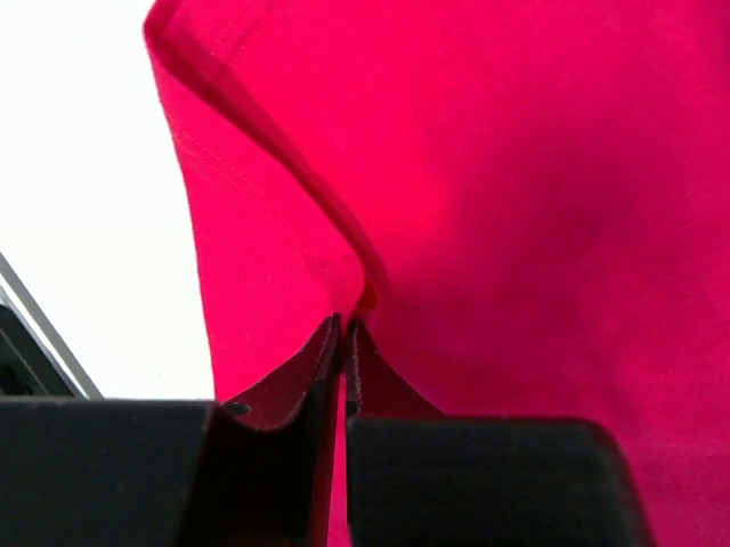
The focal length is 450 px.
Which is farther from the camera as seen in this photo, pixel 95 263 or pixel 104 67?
pixel 95 263

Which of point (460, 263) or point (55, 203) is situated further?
point (55, 203)

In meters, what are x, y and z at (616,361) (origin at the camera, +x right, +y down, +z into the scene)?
(0.075, 0.025, 0.132)

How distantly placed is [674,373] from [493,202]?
0.071 metres

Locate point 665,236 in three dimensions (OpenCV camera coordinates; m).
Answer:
(0.078, -0.010, 0.114)

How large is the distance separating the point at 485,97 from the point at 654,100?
1.55 inches

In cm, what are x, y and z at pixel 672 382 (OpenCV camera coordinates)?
(8.9, 3.1, 12.7)

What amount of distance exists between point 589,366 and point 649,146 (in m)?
0.065

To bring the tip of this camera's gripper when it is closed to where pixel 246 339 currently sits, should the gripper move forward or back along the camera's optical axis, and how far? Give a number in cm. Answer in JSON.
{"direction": "forward", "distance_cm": 3.0}

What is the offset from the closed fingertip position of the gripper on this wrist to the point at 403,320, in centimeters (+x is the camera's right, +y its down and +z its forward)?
(1.9, -0.3, 0.0)

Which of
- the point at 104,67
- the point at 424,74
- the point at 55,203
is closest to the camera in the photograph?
the point at 424,74

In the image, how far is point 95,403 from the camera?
1.34 inches

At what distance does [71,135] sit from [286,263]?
4.24 inches

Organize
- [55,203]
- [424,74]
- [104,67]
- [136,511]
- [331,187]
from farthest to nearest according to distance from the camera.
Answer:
[55,203] → [104,67] → [331,187] → [424,74] → [136,511]

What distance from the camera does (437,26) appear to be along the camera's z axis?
115 mm

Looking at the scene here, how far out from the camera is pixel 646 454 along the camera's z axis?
13.7 centimetres

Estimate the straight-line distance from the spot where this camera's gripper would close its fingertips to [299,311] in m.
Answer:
0.025

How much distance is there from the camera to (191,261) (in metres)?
0.182

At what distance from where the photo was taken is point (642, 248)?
0.386 ft

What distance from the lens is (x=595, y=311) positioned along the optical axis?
0.421 feet

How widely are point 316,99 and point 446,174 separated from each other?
0.045m

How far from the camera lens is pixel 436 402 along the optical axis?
15.9 cm

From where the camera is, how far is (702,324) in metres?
0.118

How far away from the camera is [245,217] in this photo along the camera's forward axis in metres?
0.159

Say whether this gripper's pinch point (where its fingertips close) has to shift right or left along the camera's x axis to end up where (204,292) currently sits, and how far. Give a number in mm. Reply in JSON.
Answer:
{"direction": "left", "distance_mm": 58}

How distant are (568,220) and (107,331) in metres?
0.213

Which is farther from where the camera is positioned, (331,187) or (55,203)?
(55,203)
